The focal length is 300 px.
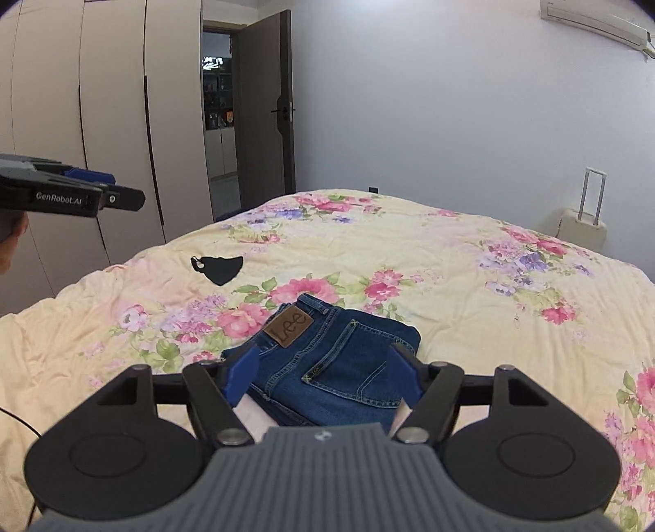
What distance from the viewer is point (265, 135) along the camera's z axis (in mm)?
2521

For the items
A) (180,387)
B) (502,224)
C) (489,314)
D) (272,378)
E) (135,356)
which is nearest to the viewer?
(180,387)

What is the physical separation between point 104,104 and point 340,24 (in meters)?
1.922

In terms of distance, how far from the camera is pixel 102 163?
1297 mm

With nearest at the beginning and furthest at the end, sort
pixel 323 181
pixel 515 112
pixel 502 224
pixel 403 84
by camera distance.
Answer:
pixel 502 224 < pixel 515 112 < pixel 403 84 < pixel 323 181

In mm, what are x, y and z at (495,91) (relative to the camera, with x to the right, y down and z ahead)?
(1175, -1251, 1579)

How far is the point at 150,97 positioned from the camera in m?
1.393

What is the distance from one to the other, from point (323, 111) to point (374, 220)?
5.962ft

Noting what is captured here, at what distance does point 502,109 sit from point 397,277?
1.786 metres

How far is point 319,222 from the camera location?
1.023 m

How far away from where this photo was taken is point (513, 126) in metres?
1.617

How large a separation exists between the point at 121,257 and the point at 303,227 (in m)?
1.323

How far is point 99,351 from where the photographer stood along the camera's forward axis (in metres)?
0.459

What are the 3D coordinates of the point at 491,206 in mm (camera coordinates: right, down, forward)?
(1208, -492, 1946)

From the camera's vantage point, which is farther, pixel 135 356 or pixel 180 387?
pixel 135 356

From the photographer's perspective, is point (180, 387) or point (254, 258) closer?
point (180, 387)

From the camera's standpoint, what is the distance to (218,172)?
14.433 feet

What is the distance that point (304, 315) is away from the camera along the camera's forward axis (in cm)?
51.4

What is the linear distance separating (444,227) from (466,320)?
1.668ft

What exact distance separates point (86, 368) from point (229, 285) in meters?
0.381

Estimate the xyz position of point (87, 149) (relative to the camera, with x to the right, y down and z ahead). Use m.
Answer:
(-1.288, -0.680, 1.190)

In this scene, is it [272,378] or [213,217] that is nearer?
[272,378]

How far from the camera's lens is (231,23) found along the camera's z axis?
2.075 meters
